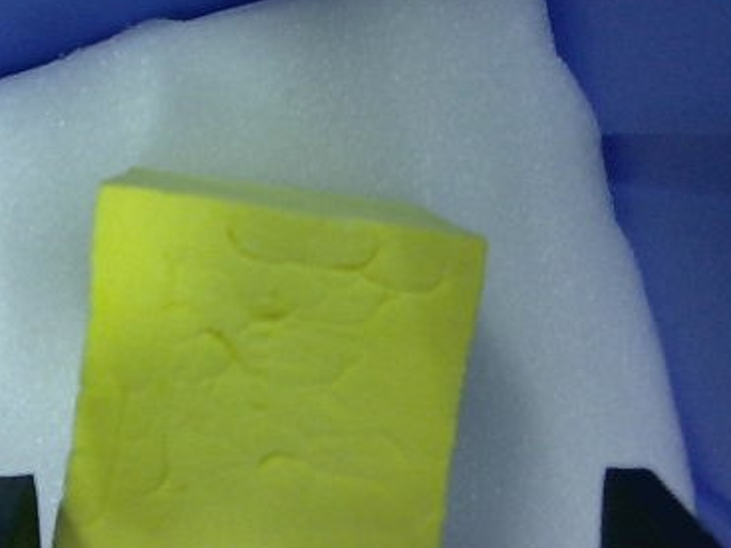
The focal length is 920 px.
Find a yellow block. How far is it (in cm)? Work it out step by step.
Pixel: (267, 402)
Edges: (81, 368), (458, 414)
Size in the image = √((458 − 81)² + (414 − 368)²) = 380 px
Actual size ≈ 5.8 cm
Distance = focal length × actual size ÷ size in the image = 920 × 5.8 ÷ 380 = 14.0 cm
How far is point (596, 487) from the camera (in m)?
0.201
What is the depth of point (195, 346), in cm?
14.1
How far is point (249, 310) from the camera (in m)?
0.141
